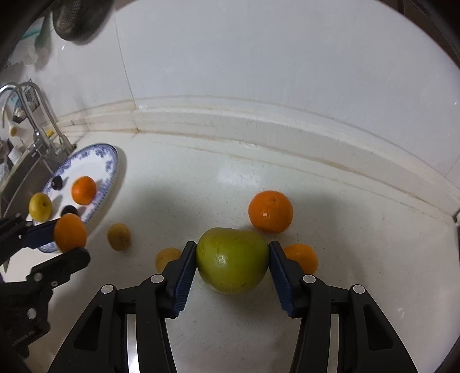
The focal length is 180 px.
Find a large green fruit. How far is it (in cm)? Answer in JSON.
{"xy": [232, 258], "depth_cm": 9.3}
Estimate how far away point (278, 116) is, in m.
0.205
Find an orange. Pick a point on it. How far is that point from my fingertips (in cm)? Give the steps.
Where the fingertips would meet: at (234, 246), depth ≈ 12.9 cm
Orange: at (270, 211), depth ≈ 14.4 cm
Ahead = object depth - fingertip depth = 14.4 - 12.9 = 1.5 cm
Right of the fingertips ≈ 3.0 cm
Down from the fingertips ≈ -2.5 cm
Distance = √(ahead² + right² + down²) = √(1.5² + 3.0² + (-2.5)²) = 4.2 cm
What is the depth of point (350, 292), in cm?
6.0
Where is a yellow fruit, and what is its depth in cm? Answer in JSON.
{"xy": [118, 233], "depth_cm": 14.2}
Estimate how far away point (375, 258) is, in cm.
13.9
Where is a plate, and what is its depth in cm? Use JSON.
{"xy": [96, 161], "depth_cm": 23.5}
